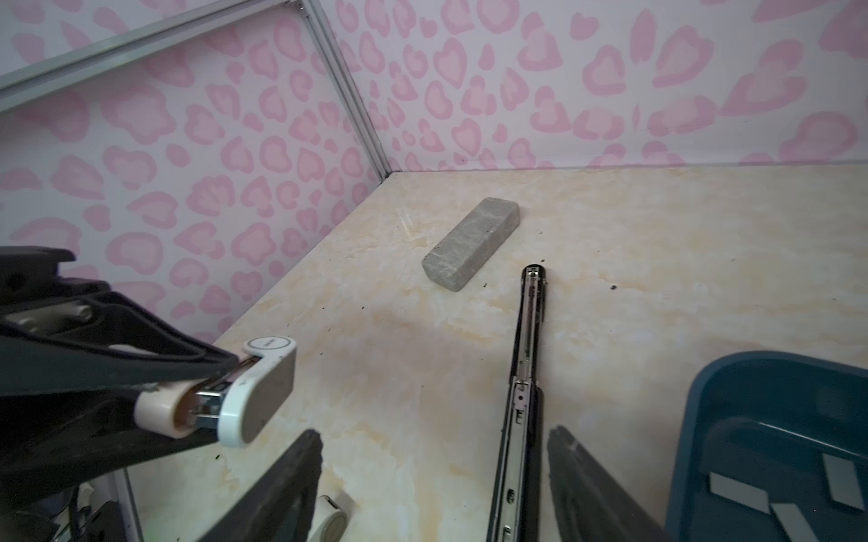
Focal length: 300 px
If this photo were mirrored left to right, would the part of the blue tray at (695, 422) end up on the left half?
yes

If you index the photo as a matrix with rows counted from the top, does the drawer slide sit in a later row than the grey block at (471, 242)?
yes

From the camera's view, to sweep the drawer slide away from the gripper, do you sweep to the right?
yes

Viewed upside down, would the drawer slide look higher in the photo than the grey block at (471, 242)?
yes

